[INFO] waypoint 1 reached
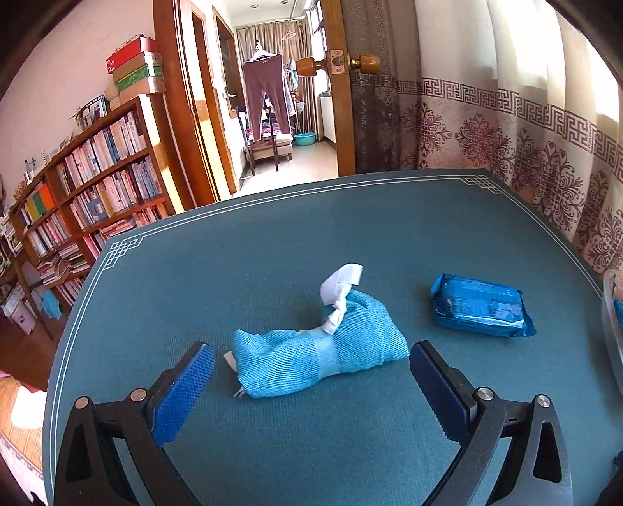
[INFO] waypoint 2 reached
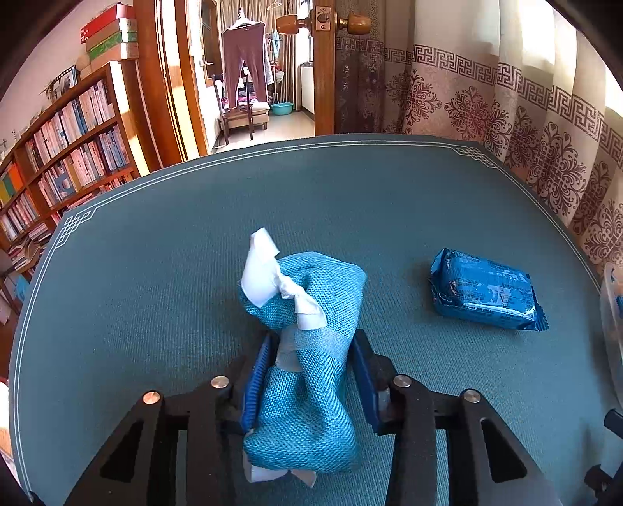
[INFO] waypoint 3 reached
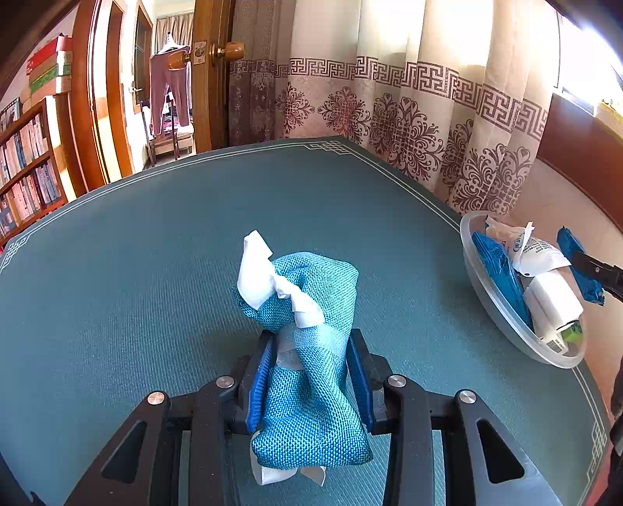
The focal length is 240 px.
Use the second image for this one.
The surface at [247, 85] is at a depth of 70.2 in.
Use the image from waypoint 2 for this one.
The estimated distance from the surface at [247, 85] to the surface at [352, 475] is 106.3 in.
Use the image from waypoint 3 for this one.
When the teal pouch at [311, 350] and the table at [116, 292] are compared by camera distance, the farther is the table.
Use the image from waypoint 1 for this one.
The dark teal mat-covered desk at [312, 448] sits 4.8 in from the camera.
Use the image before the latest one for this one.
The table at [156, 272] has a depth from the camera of 6.2 in.
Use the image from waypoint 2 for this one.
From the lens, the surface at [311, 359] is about 3.5 in away.
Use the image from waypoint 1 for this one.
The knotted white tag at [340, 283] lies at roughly 6.1 in from the camera.
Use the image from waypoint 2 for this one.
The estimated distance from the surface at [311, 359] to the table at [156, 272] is 5.7 in.
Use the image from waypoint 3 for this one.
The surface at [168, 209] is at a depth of 9.3 in.
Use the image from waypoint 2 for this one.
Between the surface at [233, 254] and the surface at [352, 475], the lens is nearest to the surface at [352, 475].
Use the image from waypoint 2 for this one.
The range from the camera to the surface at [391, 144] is 11.4 in.
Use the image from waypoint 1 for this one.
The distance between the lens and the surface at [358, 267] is 6.2 in.
